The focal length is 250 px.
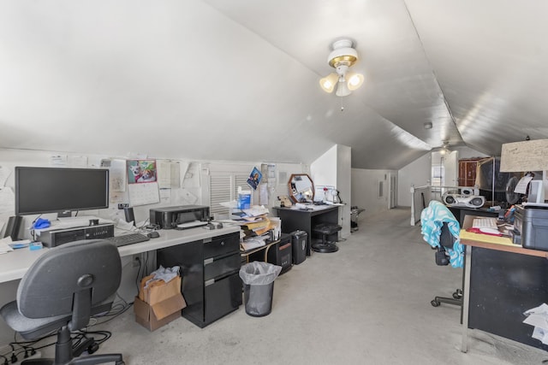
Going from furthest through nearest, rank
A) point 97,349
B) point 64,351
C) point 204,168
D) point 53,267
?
point 204,168 > point 97,349 > point 64,351 > point 53,267

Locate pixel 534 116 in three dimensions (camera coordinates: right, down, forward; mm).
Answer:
(2562, -648, 2480)

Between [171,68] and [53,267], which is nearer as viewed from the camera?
[53,267]

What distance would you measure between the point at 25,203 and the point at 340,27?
2537mm

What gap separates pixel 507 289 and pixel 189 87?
3.00m

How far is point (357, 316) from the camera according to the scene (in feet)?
7.77

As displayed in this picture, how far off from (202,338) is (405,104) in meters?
4.16

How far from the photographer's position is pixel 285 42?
7.13 feet

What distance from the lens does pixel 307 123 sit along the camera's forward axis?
3.78 m

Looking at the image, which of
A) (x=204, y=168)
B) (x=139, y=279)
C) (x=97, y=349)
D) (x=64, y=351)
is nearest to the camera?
(x=64, y=351)

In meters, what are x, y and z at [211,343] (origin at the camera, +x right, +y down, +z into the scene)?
(-0.50, 1.27, 1.99)

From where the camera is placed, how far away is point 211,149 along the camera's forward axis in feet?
10.3

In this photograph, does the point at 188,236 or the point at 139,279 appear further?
the point at 139,279

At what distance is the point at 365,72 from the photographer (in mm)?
2766

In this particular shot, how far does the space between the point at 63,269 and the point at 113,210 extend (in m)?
1.29

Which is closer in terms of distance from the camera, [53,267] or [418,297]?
[53,267]

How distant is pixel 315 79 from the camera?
2.99m

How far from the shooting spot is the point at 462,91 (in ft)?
8.98

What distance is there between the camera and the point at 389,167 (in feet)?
31.1

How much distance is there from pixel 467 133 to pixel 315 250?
4568 millimetres

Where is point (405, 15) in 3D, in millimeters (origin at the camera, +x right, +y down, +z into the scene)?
(889, -1129, 1707)

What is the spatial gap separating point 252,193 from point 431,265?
2865 millimetres

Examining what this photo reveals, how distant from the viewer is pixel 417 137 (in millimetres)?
7070
